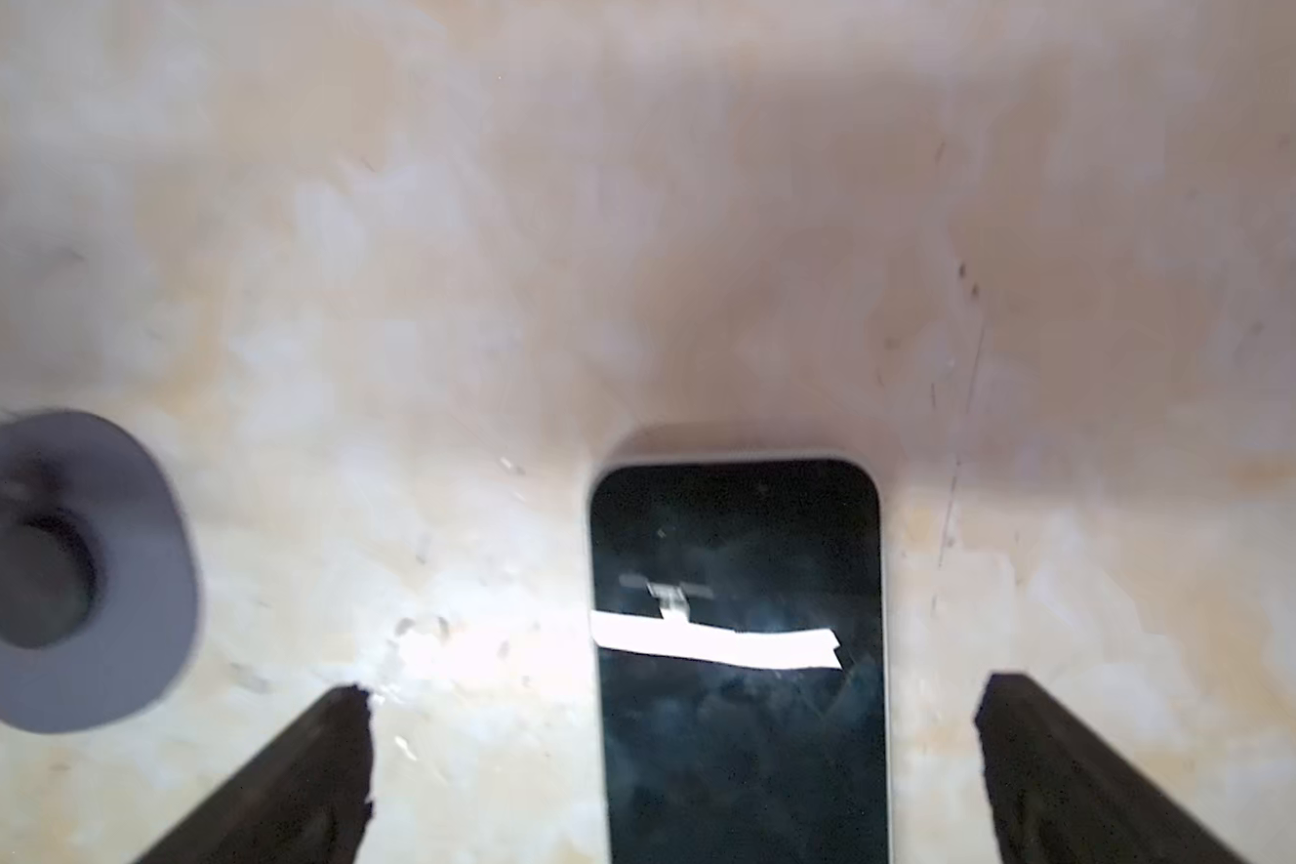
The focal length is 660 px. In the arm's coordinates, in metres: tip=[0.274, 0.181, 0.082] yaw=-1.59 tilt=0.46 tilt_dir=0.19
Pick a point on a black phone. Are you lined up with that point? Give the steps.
Black phone: at (741, 704)
Where the gripper would land: (698, 572)
Offset right in the image: about 0.011 m
Offset up in the image: about -0.032 m
Image right, in the arm's axes = (cos(yaw), sin(yaw)) = (cos(-1.59), sin(-1.59)) = (-0.019, -1.000)
Image up, in the arm's axes = (-sin(yaw), cos(yaw)) = (1.000, -0.019)
Move = offset right * image right + offset up * image up = 0.011 * (-0.019, -1.000) + (-0.032) * (1.000, -0.019) = (-0.032, -0.010) m
Goal = tip + move = (0.274, 0.181) + (-0.032, -0.010) = (0.242, 0.171) m
Distance to move = sqrt((-0.032)^2 + (-0.010)^2) = 0.034 m
Lined up (within 0.02 m)? 0.034 >= 0.02, so no
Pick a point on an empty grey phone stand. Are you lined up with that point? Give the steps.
Empty grey phone stand: at (62, 572)
Where the gripper would land: (698, 572)
Offset right in the image: about -0.168 m
Offset up in the image: about -0.003 m
Image right, in the arm's axes = (cos(yaw), sin(yaw)) = (cos(-1.59), sin(-1.59)) = (-0.019, -1.000)
Image up, in the arm's axes = (-sin(yaw), cos(yaw)) = (1.000, -0.019)
Move = offset right * image right + offset up * image up = -0.168 * (-0.019, -1.000) + (-0.003) * (1.000, -0.019) = (0.000, 0.168) m
Goal = tip + move = (0.274, 0.181) + (0.000, 0.168) = (0.274, 0.349) m
Distance to move = sqrt(0.000^2 + 0.168^2) = 0.168 m
Lined up (within 0.02 m)? 0.168 >= 0.02, so no
